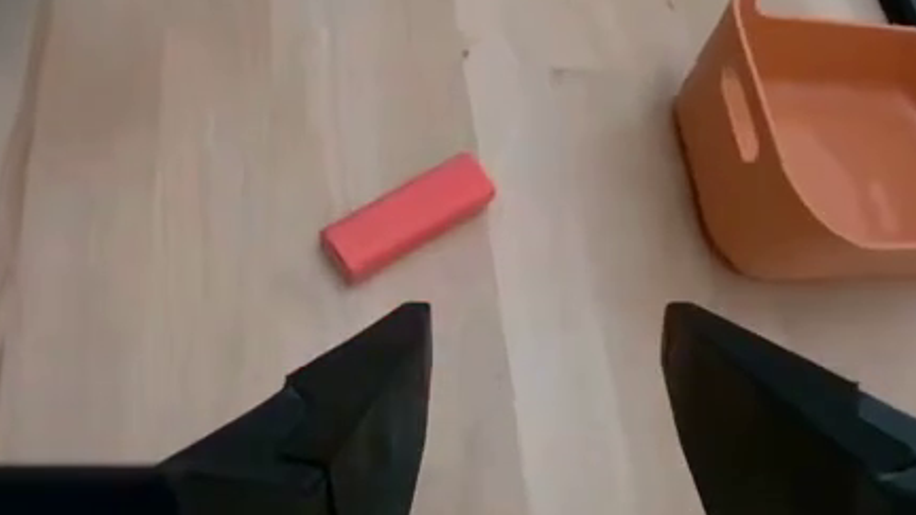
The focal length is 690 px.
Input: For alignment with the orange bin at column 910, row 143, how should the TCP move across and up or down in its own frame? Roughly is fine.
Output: Move the gripper 24 centimeters to the right and 5 centimeters down.
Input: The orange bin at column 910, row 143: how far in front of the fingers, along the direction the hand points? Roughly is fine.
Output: 30 centimeters ahead.
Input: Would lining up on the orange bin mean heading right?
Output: Yes
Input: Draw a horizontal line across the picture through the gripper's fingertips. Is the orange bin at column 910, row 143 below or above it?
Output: In the picture, the orange bin at column 910, row 143 is above the gripper's fingertips.
